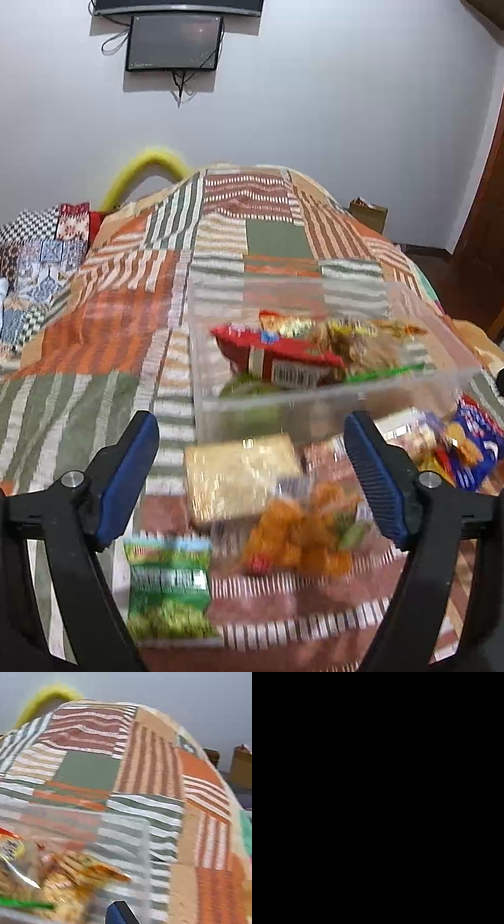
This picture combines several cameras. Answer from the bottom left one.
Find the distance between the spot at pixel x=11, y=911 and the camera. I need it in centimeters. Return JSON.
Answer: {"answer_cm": 17.1}
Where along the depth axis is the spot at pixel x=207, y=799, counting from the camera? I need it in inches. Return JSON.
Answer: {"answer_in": 19.8}
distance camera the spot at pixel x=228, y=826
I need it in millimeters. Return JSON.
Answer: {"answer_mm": 483}
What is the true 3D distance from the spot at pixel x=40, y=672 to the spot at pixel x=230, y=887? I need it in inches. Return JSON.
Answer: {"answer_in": 57.3}
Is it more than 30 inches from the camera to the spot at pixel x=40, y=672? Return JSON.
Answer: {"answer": true}
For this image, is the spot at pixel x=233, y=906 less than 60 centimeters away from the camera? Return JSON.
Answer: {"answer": true}
